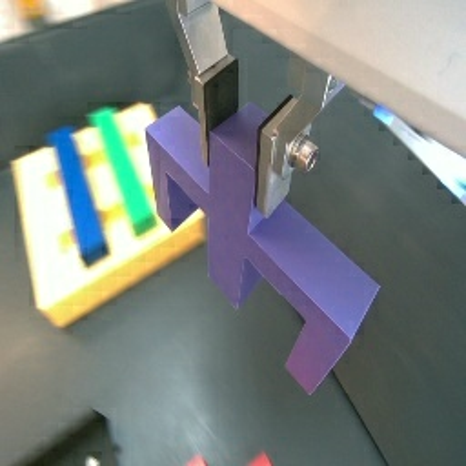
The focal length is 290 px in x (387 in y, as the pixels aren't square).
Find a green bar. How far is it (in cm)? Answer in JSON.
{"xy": [124, 161], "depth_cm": 43.4}
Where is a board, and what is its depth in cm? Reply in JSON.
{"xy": [81, 255], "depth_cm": 36.3}
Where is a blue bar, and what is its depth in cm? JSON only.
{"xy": [73, 182], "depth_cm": 40.9}
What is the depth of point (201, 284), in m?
0.433
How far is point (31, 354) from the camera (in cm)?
38.4
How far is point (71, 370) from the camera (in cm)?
37.6
